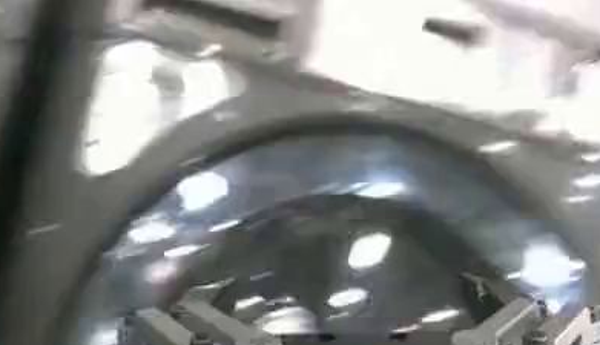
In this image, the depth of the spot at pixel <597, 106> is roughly 531 mm.
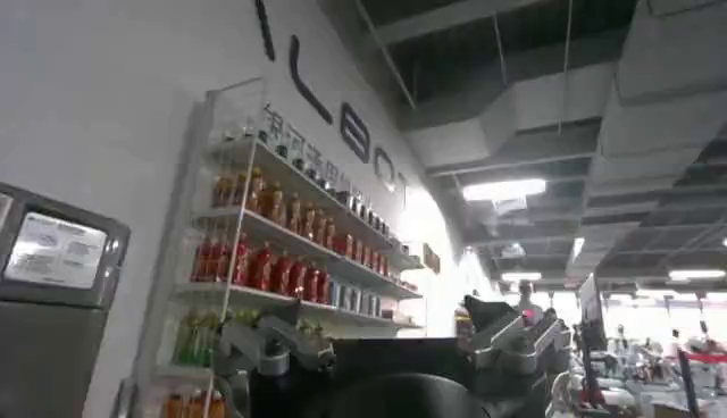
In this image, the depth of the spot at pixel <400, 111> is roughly 4995 mm.
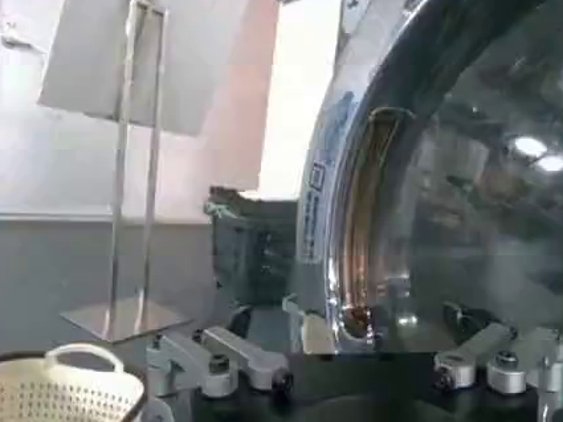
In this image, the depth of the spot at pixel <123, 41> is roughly 1380 mm.
